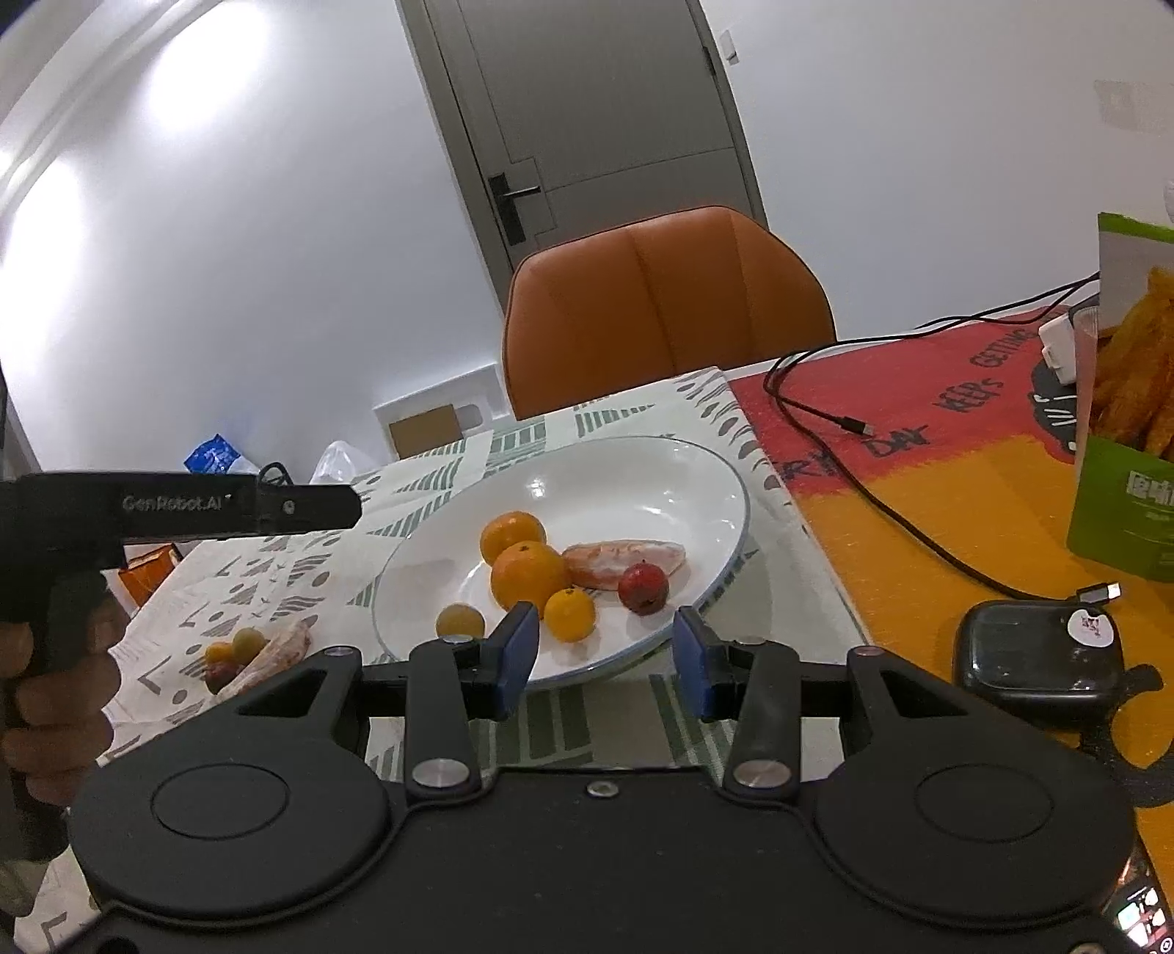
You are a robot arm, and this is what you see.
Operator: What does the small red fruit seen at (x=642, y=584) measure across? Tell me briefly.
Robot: 23 mm, roughly.
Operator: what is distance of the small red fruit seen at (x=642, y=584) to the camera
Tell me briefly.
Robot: Roughly 248 mm.
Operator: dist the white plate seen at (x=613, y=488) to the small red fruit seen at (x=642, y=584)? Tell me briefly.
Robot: Straight line: 105 mm.
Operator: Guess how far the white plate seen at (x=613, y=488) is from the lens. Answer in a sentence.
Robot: That's 342 mm.
